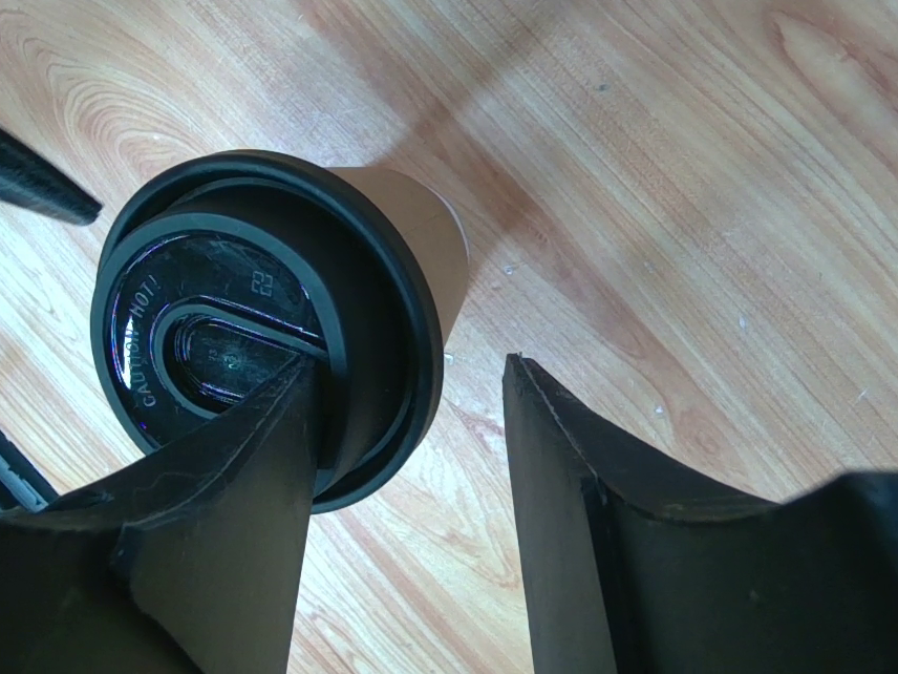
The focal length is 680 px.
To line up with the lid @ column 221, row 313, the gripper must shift left.
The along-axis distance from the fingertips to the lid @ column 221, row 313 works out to 6 millimetres.
